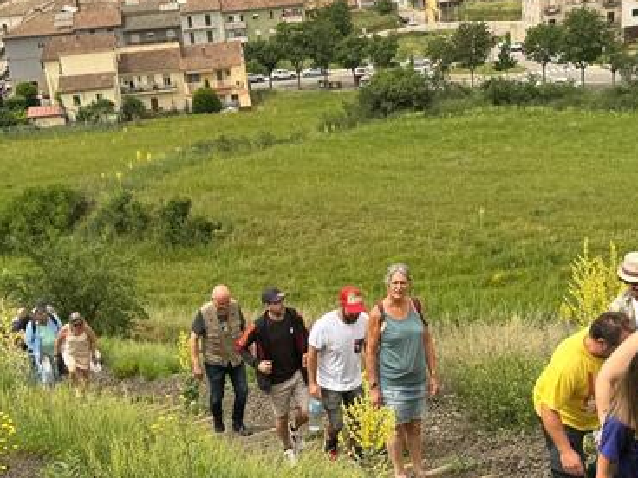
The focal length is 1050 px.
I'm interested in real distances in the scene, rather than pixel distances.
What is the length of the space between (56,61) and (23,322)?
54.6 meters

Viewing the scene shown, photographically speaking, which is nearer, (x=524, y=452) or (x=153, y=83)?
(x=524, y=452)

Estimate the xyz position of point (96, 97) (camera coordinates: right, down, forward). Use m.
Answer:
(-12.95, -8.20, 62.14)

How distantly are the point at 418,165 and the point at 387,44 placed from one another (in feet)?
113

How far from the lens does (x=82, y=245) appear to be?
1626cm

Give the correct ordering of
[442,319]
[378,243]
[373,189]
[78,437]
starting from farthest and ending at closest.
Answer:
[373,189]
[378,243]
[442,319]
[78,437]

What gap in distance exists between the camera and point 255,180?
3204cm

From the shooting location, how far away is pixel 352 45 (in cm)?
6499

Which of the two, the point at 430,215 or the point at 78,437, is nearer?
the point at 78,437

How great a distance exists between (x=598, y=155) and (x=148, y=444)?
2802 centimetres

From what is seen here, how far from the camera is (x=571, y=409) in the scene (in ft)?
19.0

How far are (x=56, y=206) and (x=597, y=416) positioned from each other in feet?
80.9

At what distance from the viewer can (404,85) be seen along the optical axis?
141 feet

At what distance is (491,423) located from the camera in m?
8.76

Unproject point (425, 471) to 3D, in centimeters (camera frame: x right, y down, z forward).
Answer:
(80, 176, 784)

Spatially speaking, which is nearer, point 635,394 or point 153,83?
point 635,394

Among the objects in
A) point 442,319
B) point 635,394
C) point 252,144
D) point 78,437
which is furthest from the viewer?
point 252,144

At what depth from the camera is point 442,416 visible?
936cm

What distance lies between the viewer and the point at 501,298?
1967 centimetres

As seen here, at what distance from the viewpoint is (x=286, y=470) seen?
5971 millimetres

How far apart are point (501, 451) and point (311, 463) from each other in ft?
7.55

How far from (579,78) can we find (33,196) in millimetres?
41741

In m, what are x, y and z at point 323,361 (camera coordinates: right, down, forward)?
(0.03, 0.95, 8.13)
